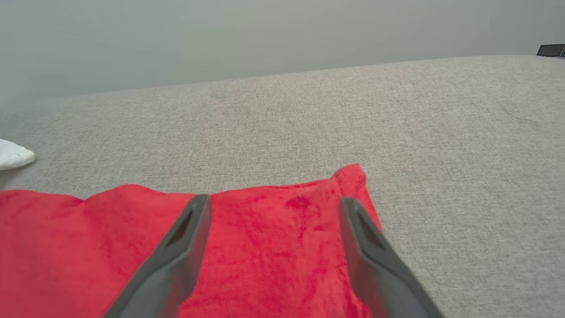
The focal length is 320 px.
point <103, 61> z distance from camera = 58 centimetres
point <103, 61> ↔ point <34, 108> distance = 25 centimetres
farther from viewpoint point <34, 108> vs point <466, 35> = point <466, 35>
